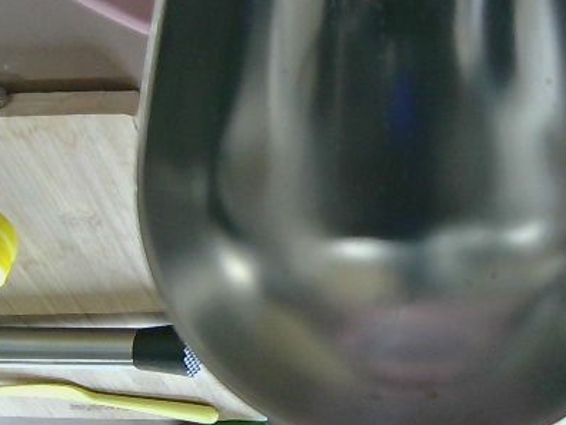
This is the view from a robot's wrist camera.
Straight-line distance, the spot at (340, 316) to the spot at (358, 122)? Answer in m.

Around 0.037 m

In this picture, how far from the camera is the spot at (360, 192)? Answer in m.

Around 0.127 m

how far away is the spot at (358, 122) from the camera in this shot
Answer in m.

Around 0.127 m

Can you tell how far the spot at (63, 10) is from the camera? Answer in m.

Around 0.267 m

I'd like the distance from the camera to the spot at (242, 235). Answer in m.

Around 0.131 m

Now find how far the spot at (309, 39) is from the spot at (475, 328). Answer in m.

Around 0.064 m

Estimate depth: the spot at (309, 39). Answer in m.

Around 0.129 m

